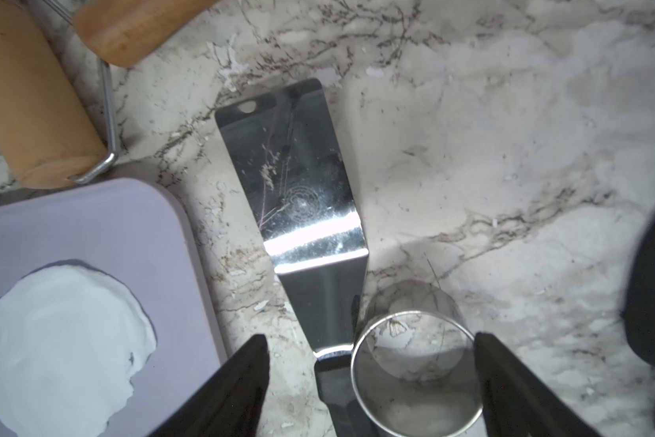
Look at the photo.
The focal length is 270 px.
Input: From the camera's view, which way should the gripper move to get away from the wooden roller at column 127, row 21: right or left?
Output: Right
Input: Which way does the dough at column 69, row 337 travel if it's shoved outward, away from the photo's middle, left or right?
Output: Left
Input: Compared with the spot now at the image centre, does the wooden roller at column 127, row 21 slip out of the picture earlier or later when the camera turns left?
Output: Later
